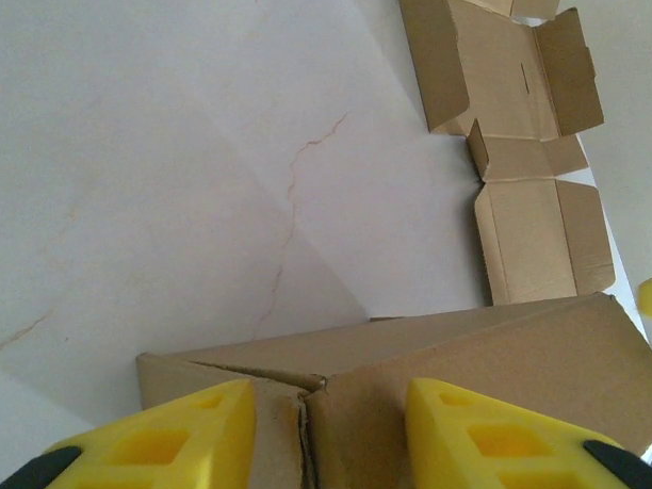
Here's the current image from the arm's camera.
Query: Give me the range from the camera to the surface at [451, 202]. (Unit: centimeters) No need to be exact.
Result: 37 centimeters
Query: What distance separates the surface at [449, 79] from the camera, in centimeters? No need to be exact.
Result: 35 centimeters
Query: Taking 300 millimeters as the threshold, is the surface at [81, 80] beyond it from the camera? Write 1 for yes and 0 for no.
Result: 0
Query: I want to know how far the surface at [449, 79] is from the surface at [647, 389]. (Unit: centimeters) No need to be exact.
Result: 27 centimeters
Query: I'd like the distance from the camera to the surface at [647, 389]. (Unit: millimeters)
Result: 151 millimeters
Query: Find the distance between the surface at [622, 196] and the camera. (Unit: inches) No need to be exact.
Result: 24 inches
